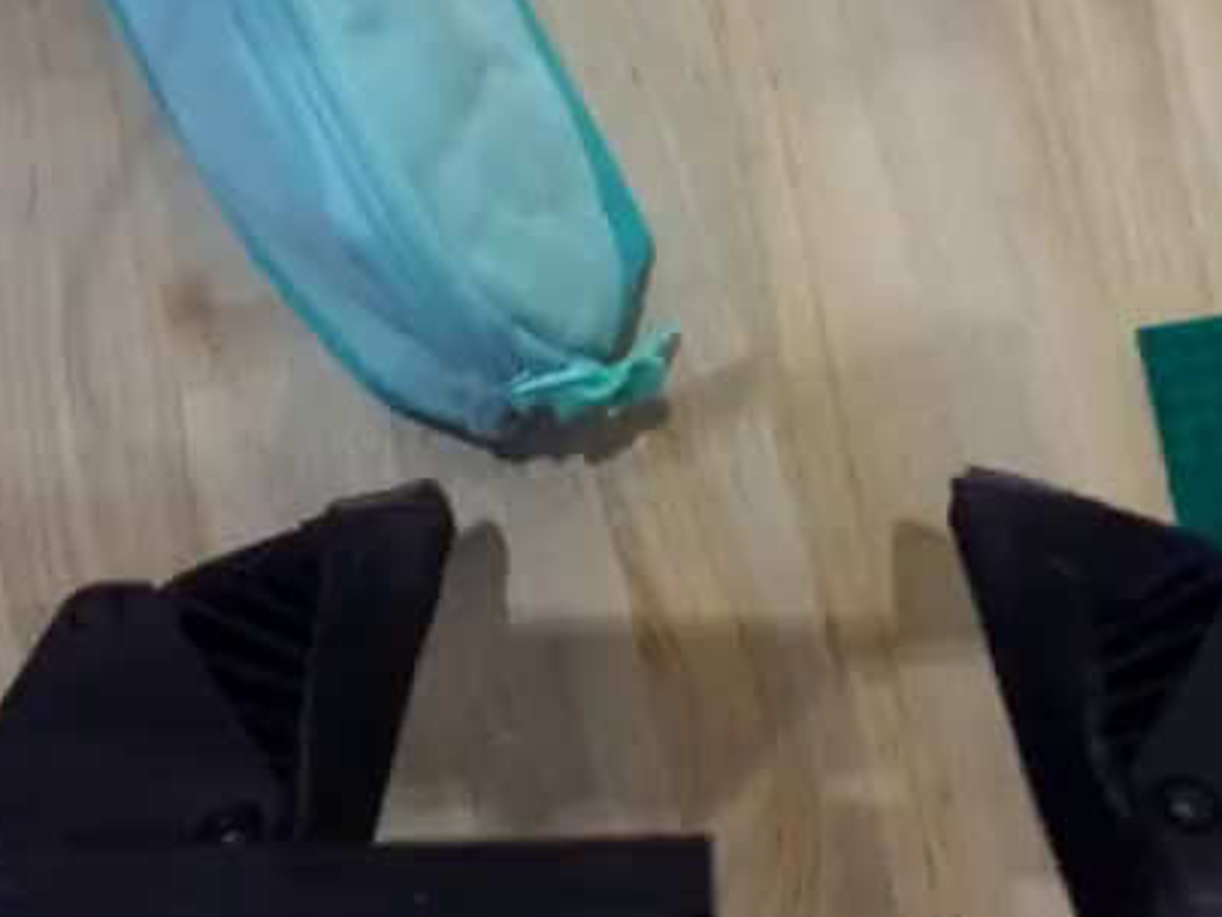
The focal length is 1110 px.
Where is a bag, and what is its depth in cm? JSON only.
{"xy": [361, 83], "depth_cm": 18.4}
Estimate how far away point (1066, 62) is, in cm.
29.8
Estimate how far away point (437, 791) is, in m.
0.257
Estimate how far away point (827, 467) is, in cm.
27.7
